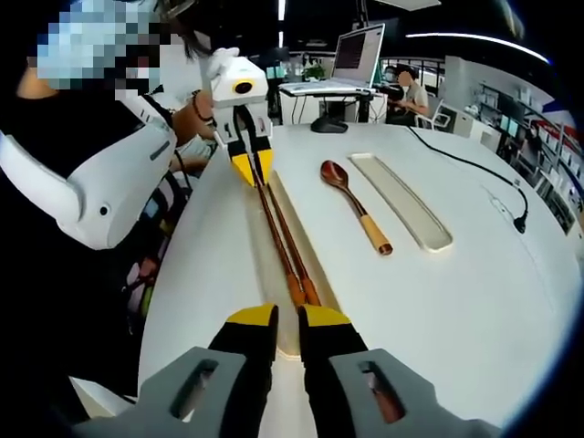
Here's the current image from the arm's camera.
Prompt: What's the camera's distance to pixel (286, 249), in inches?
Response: 8.5

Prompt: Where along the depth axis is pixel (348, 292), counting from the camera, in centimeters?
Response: 17.1

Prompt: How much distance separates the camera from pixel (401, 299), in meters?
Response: 0.155

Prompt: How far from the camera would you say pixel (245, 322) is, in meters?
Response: 0.084

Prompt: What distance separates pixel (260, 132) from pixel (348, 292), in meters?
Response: 0.253

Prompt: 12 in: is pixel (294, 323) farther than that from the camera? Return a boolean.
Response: False

